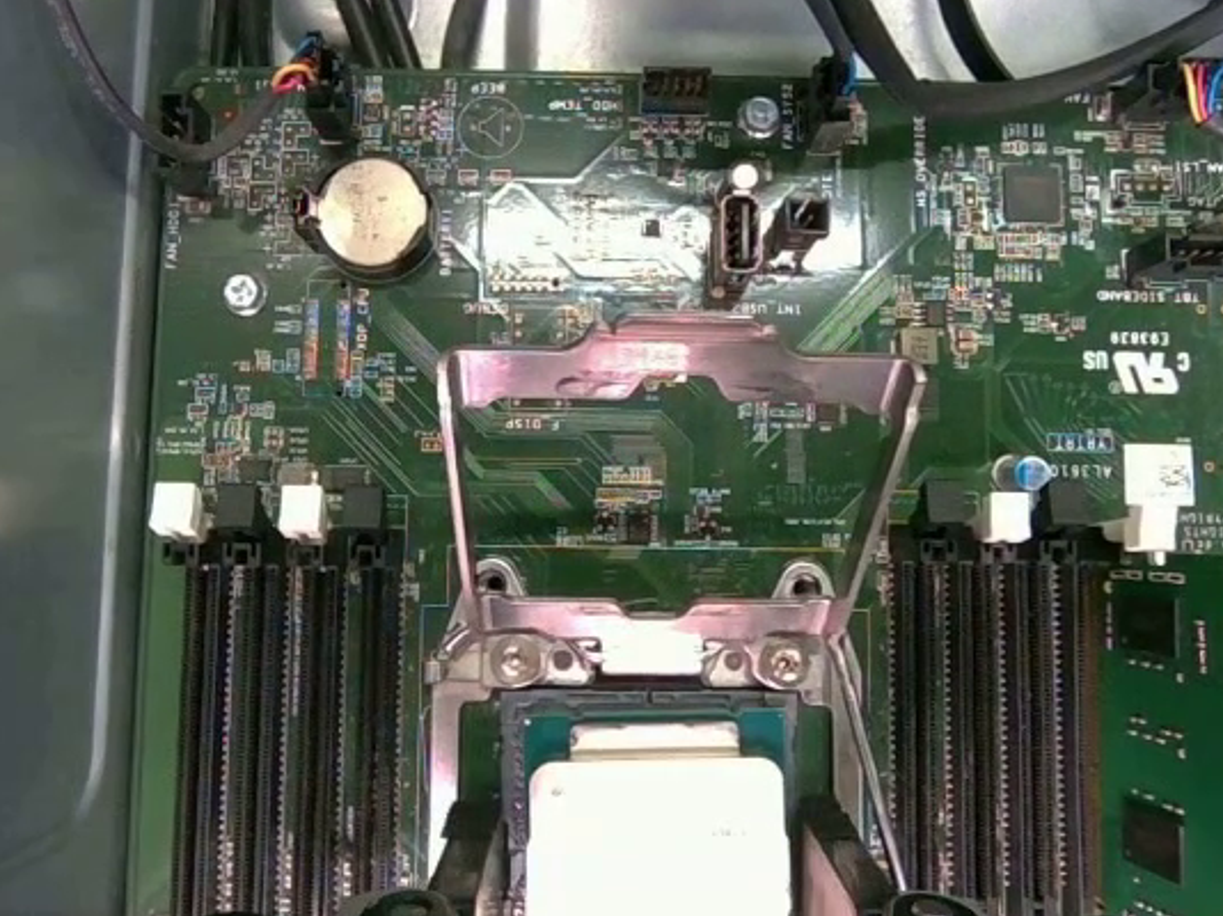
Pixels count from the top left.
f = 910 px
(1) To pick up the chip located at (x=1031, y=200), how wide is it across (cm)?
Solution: ~1 centimeter.
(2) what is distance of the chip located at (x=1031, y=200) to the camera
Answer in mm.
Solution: ~170 millimeters.
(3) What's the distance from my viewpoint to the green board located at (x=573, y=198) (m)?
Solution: ~0.17 meters.
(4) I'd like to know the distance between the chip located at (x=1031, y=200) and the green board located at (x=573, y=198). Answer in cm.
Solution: ~9 centimeters.
